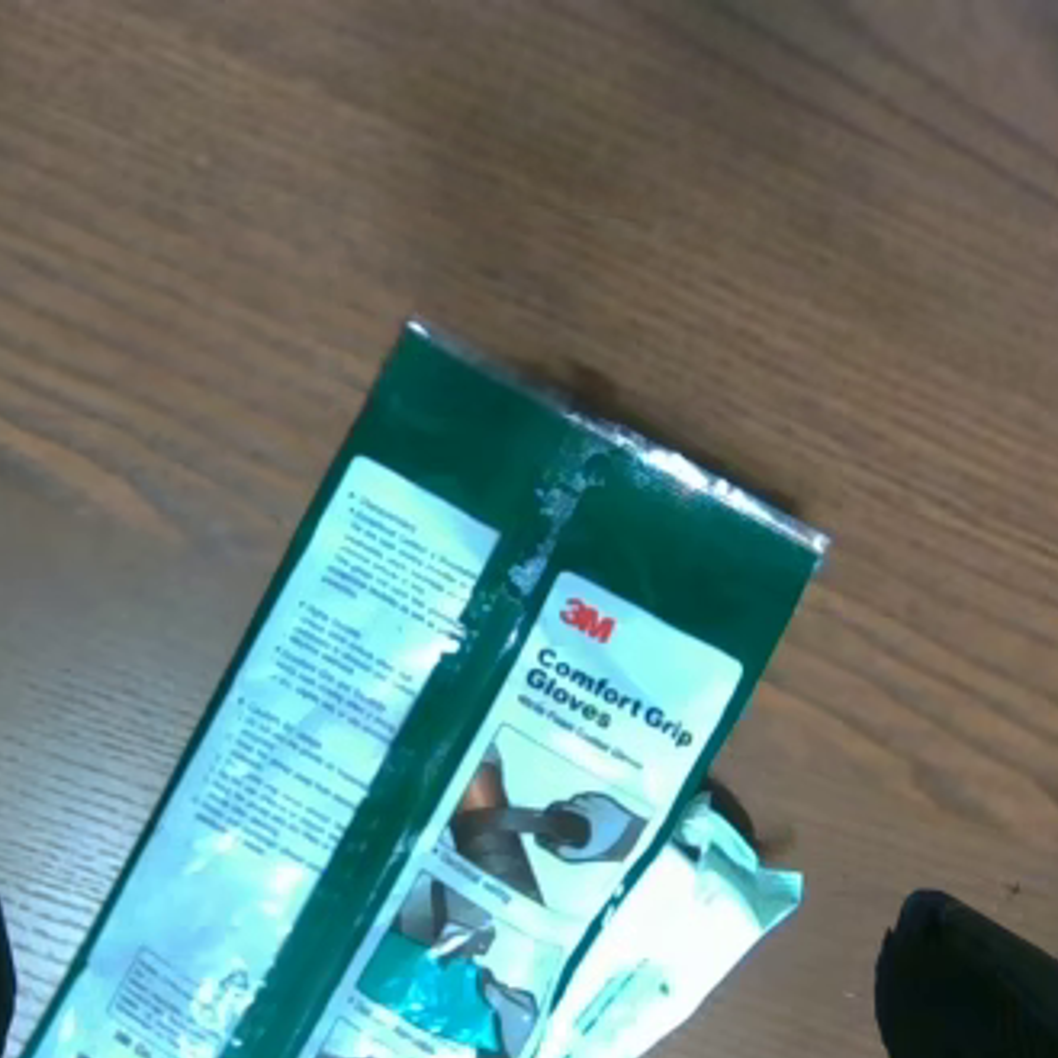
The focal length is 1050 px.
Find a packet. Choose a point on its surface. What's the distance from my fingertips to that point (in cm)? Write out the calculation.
Where the fingertips would meet: at (428, 950), depth ≈ 9.5 cm
Packet: at (529, 609), depth ≈ 29.9 cm
Forward = object depth - fingertip depth = 29.9 - 9.5 = 20.4 cm
Right of the fingertips ≈ 2.7 cm
Down from the fingertips ≈ -2.6 cm
Distance = √(forward² + right² + down²) = √(20.4² + 2.7² + (-2.6)²) = 20.7 cm
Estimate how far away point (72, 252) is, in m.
0.309
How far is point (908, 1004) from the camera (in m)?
0.091
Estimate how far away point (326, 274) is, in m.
0.315
